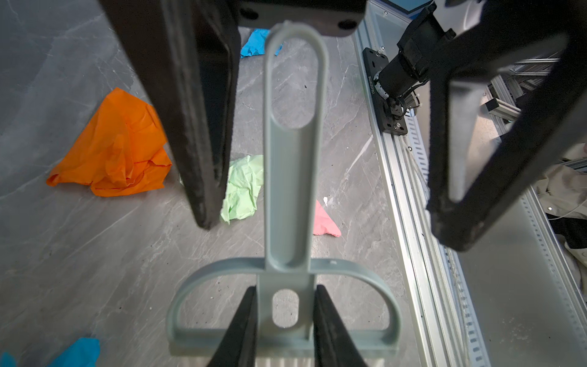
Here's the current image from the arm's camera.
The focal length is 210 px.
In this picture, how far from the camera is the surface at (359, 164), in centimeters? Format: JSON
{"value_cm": 35}
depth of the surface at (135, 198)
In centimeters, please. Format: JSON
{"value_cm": 21}
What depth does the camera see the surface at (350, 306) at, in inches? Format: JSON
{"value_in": 10}
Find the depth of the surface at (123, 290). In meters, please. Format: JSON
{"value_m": 0.18}
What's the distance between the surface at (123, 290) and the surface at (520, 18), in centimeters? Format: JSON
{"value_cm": 28}
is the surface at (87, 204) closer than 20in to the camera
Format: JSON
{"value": true}
